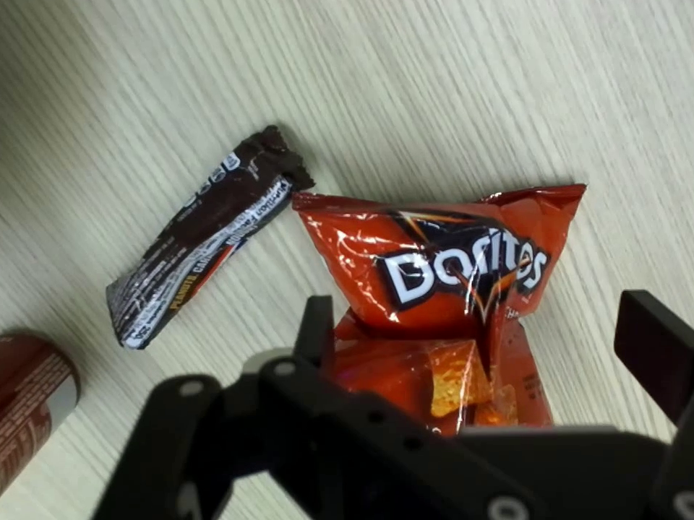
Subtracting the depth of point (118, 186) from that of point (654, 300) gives -12.1cm.
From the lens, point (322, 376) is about 11.4cm away.
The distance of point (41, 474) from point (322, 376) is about 28.7cm.
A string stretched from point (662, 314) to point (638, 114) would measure 14.2cm.
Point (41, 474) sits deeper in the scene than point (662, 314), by 18.6cm.
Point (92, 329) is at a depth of 28.9cm.
